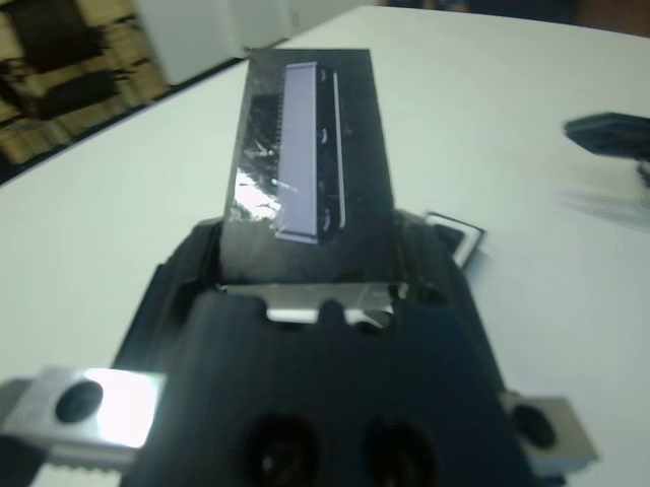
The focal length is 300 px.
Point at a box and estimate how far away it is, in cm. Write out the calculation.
Location: (308, 220)
Endpoints: (233, 169), (387, 165)
Span in the image = √((387 − 233)² + (169 − 165)²) = 154 px
Actual span ≈ 5.2 cm
Depth = focal length × actual span ÷ span in the image = 300 × 5.2 ÷ 154 = 10.1 cm
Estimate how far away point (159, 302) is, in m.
0.072
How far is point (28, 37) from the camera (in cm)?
161.1
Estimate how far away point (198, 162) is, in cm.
39.9
